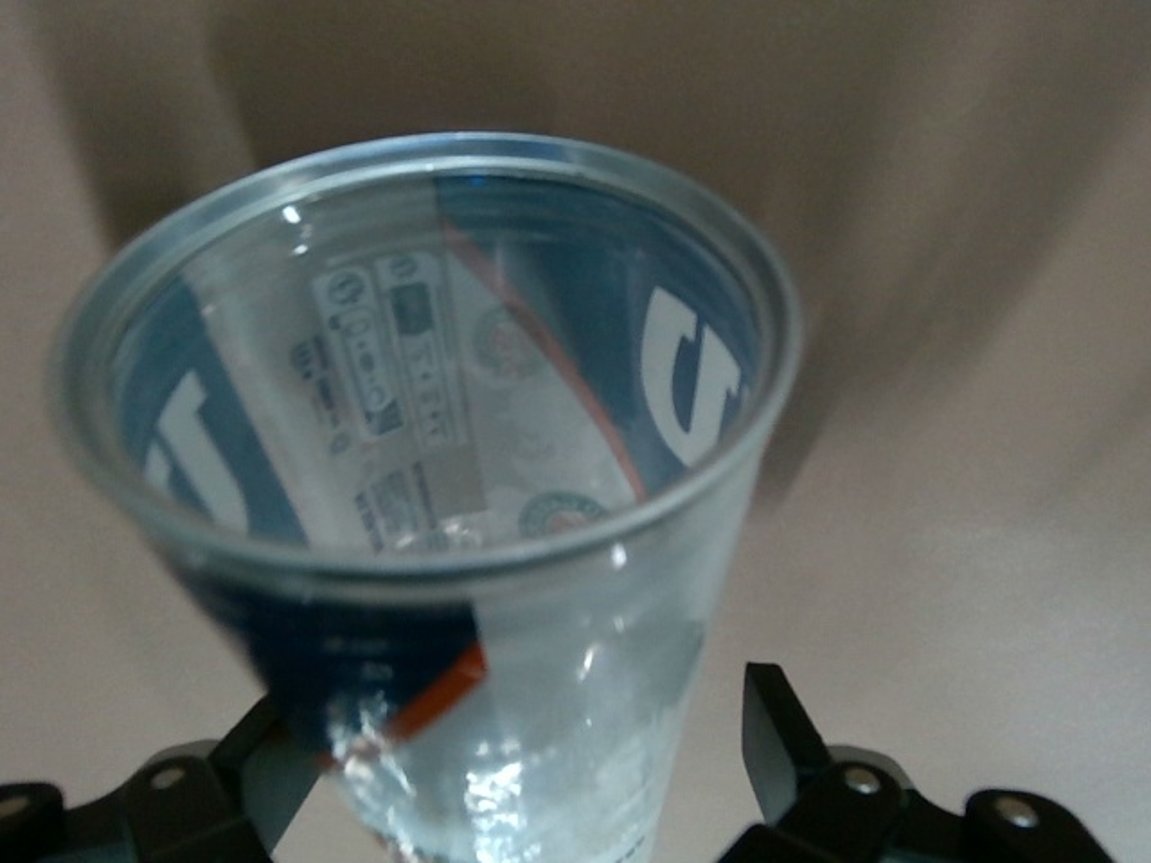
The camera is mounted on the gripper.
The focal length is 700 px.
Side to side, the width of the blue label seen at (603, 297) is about 3 centimeters.
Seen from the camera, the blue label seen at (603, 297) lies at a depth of 13 centimeters.
